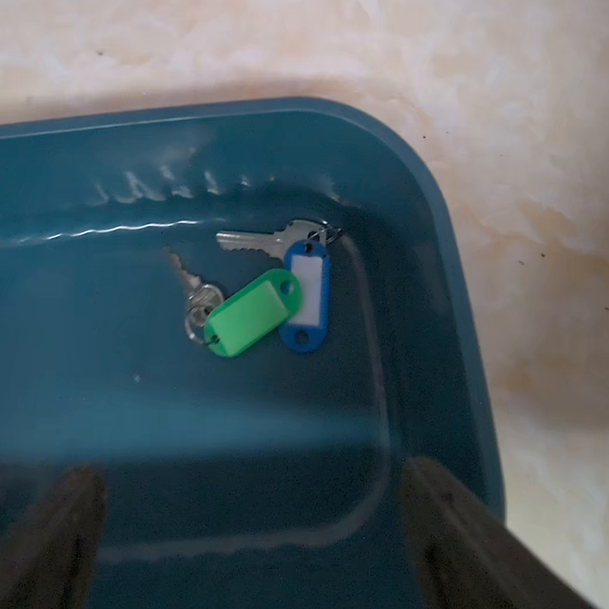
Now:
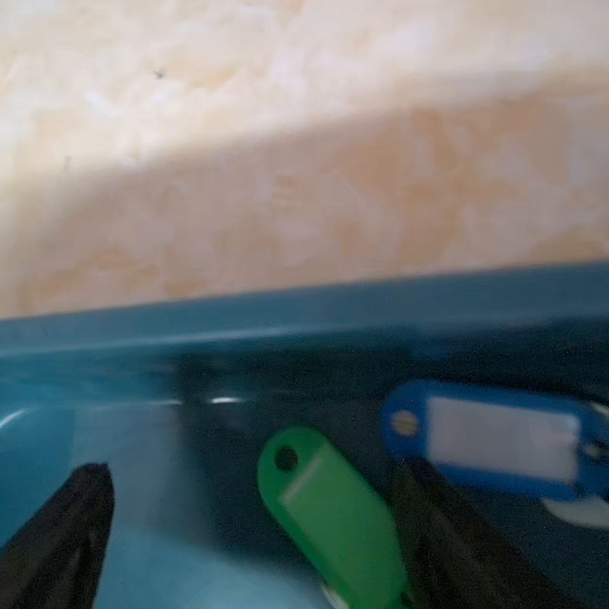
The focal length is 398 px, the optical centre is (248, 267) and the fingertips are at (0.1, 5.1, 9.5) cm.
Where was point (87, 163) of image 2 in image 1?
[44, 102]
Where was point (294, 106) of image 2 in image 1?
[184, 82]
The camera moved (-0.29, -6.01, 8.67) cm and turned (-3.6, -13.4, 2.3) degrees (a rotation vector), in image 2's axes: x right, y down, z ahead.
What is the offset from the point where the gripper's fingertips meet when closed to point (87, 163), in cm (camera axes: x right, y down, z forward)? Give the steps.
Match in image 1: (44, 102)
Lens distortion: small, but non-square pixels can throw off triangulation
Depth: about 15.1 cm
Right of the camera: about -6.1 cm
Down from the camera: about -3.7 cm
From the fingertips = (right, down, depth) - fingertips = (-6.1, -3.7, 15.1) - (0.1, 5.1, 9.5) = (-6.2, -8.8, 5.6) cm
Between the fingers? no
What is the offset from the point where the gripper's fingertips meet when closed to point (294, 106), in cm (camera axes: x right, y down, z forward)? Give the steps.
Match in image 1: (184, 82)
Lens distortion: small, but non-square pixels can throw off triangulation
Depth: about 13.0 cm
Right of the camera: about 1.5 cm
Down from the camera: about -4.9 cm
From the fingertips = (right, down, depth) - fingertips = (1.5, -4.9, 13.0) - (0.1, 5.1, 9.5) = (1.4, -10.0, 3.5) cm
Between the fingers? no
